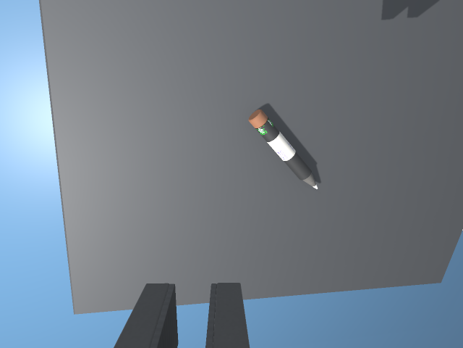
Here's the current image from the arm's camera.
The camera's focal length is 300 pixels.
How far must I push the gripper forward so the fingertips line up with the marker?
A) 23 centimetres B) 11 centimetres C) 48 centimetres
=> A
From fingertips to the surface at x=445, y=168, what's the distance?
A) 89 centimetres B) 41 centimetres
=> B
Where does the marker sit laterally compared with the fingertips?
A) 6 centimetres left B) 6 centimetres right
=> B
